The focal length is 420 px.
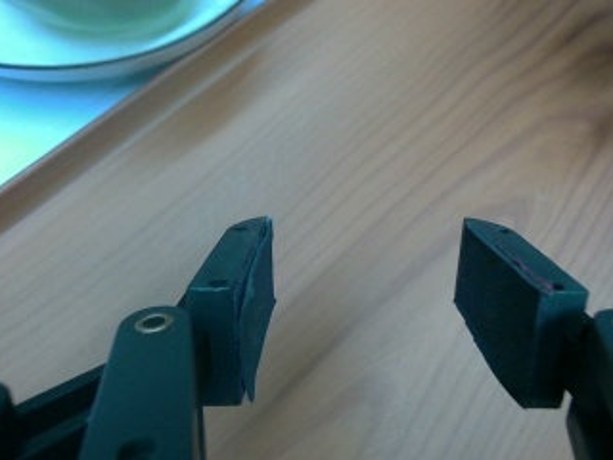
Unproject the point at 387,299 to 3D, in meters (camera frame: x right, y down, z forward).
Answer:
(0.032, 0.027, 0.161)

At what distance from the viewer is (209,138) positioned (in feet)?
0.571

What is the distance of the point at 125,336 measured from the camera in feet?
0.219

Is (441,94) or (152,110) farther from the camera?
(441,94)

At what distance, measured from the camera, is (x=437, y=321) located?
160 millimetres

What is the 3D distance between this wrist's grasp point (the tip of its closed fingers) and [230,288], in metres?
0.049

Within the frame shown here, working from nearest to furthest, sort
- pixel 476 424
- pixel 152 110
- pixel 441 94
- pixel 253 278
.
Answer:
pixel 253 278 < pixel 476 424 < pixel 152 110 < pixel 441 94

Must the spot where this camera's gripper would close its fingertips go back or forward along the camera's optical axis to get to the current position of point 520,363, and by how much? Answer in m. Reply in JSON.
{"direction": "back", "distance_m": 0.037}

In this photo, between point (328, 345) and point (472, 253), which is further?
point (328, 345)

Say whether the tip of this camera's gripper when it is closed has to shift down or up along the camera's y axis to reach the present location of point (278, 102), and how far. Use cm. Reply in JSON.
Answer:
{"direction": "up", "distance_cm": 6.4}

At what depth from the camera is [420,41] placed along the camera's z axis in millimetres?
203

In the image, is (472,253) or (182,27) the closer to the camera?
(472,253)

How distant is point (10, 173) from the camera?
0.531 ft

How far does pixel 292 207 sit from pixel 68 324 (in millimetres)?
90

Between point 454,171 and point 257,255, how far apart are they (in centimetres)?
12.5

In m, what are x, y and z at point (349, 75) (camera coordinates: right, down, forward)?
(0.020, -0.072, 0.192)

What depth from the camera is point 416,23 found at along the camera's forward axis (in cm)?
20.6

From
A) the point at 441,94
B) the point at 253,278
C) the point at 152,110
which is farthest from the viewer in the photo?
the point at 441,94

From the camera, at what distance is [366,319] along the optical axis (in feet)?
0.516

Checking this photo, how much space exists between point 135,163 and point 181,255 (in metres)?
0.042

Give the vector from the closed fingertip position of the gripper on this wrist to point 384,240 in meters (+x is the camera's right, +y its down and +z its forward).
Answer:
(0.017, -0.003, 0.055)

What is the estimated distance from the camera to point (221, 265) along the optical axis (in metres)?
0.082

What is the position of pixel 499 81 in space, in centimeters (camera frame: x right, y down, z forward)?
(9.5, -7.3, 20.0)

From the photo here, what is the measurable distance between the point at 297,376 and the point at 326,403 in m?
0.014

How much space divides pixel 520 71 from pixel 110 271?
20.8 cm

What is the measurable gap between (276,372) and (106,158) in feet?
0.346

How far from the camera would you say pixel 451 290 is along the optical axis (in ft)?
0.540
